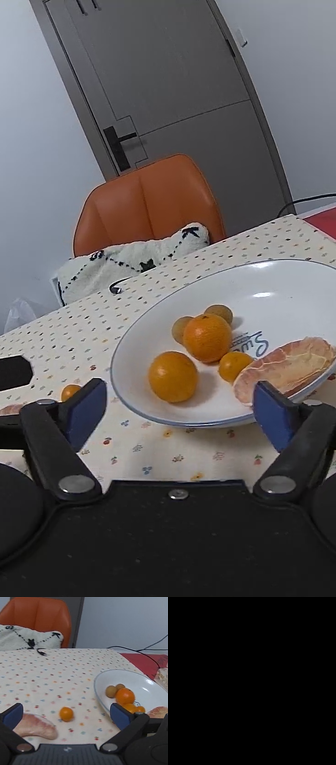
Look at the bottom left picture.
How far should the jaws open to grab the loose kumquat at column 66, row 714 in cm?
Maybe 2.5 cm.
